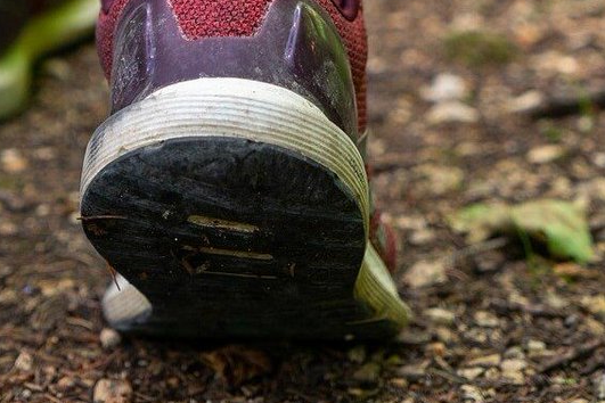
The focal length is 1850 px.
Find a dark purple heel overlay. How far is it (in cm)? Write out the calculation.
Pixel: (251, 57)
Edges: (114, 43), (346, 65)
Size in the image = √((346 - 114)² + (65 - 43)²) = 233 px
Real size ≈ 7.3 cm
Distance from the camera = focal length · real size / size in the image = 1850 · 7.3 / 233 = 58.0 cm
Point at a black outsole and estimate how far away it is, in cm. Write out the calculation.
Pixel: (234, 241)
Edges: (83, 195), (398, 326)
Size in the image = √((398 - 83)² + (326 - 195)²) = 341 px
Real size ≈ 10.3 cm
Distance from the camera = focal length · real size / size in the image = 1850 · 10.3 / 341 = 55.9 cm
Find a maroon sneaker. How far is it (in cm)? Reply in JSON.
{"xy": [236, 128], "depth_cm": 54.4}
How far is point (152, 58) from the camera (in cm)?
57.5
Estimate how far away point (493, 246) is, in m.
0.731
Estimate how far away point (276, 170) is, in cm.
54.4
